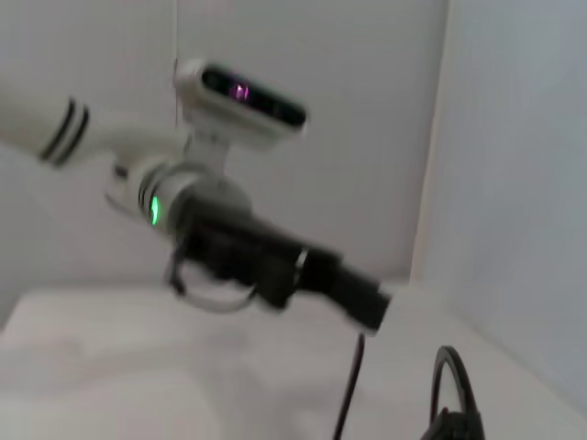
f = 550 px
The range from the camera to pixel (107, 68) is 68.8 cm.
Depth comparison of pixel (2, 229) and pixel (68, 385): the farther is pixel (2, 229).
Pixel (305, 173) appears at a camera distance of 81.9 cm.
